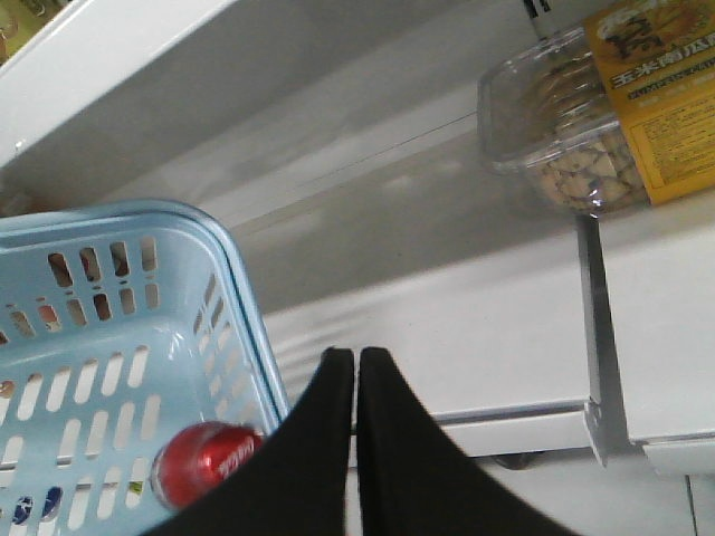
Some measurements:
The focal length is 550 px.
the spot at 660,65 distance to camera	32.3 centimeters
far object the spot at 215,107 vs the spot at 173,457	the spot at 215,107
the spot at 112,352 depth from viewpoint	38.8 centimeters
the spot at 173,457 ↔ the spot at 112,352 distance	11.0 centimeters
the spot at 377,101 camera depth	59.5 centimeters
